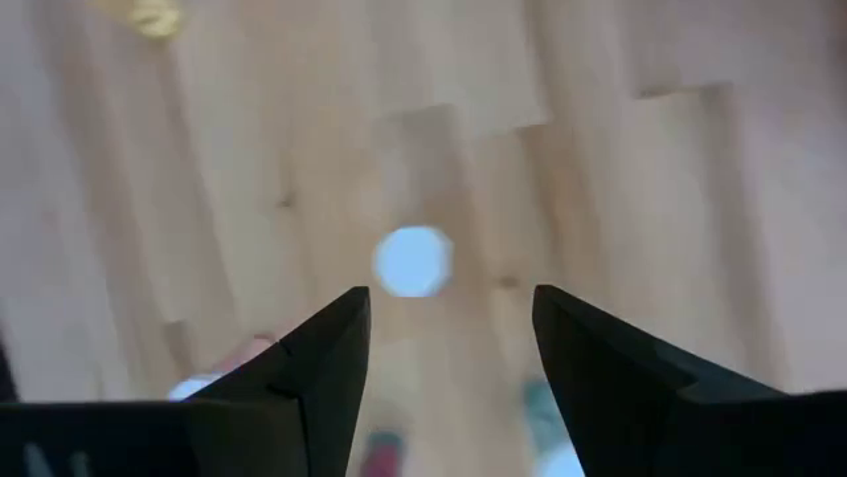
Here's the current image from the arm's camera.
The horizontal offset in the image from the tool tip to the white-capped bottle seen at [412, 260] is 1.4 cm to the left.
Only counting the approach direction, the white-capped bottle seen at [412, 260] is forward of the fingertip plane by 5.1 cm.
